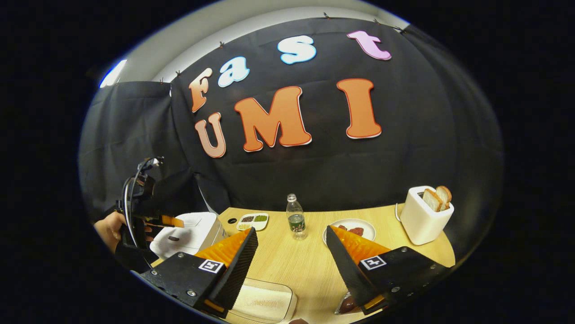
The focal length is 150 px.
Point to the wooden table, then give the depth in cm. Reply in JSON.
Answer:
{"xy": [292, 265], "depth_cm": 36.9}

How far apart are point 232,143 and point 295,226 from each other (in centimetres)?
58.6

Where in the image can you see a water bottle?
[295, 218]

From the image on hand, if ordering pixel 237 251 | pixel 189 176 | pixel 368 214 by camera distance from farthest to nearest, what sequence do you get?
pixel 189 176, pixel 368 214, pixel 237 251

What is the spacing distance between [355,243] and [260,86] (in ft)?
2.48

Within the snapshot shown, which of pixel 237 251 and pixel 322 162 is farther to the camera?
pixel 322 162

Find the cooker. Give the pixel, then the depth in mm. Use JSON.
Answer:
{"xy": [193, 229], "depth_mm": 357}

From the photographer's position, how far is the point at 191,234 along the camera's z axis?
32.7 centimetres

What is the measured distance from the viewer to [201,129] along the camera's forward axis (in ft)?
2.59

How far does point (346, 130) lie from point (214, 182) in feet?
2.91

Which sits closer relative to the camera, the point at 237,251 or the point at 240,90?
the point at 237,251

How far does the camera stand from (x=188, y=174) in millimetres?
859

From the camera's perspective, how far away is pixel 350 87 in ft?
1.63

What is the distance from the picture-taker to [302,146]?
0.66 m

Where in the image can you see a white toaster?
(424, 216)

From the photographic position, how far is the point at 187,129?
2.562 ft

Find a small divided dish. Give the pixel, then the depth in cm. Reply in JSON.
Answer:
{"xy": [252, 220], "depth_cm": 68.6}

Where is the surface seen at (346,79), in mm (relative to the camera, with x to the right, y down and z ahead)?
(253, -423, 491)

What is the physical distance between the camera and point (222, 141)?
2.541 feet

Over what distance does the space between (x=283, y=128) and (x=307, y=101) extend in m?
0.18

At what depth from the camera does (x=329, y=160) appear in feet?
2.10

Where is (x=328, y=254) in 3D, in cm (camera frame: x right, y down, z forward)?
(13.7, 34.9, 39.5)
